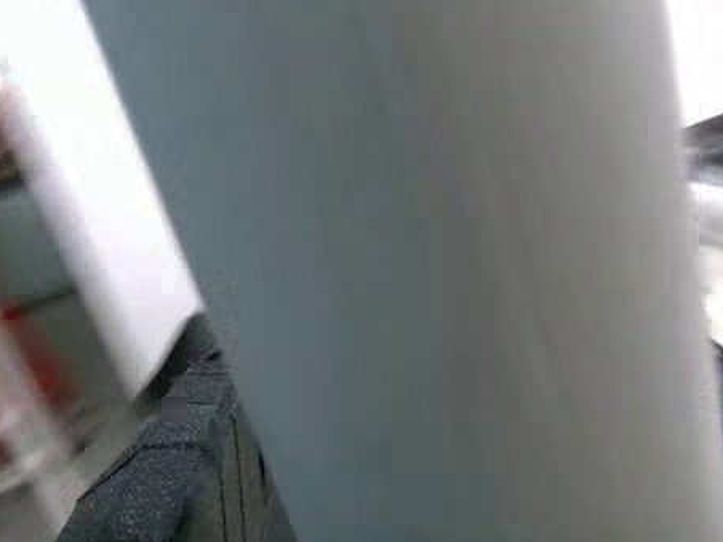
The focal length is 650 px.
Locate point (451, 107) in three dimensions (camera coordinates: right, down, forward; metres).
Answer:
(0.006, -0.011, 0.044)

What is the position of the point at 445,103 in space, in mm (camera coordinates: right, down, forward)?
(6, -11, 43)

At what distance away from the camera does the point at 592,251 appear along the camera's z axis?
48 mm

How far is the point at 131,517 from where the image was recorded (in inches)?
2.44

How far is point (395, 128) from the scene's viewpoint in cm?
4.4

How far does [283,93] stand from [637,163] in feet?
0.090

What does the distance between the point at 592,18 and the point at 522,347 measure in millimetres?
24

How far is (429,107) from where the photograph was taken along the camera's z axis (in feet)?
0.143

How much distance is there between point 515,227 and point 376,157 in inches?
0.45

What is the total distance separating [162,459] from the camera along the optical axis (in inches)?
2.66

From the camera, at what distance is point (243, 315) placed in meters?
0.055

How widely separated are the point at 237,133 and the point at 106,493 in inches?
1.58

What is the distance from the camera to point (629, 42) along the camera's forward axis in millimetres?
47

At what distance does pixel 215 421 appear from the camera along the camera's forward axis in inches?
2.84

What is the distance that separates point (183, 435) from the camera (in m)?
0.070

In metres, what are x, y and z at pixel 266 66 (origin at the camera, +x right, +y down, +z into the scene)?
(-0.006, -0.014, 0.044)
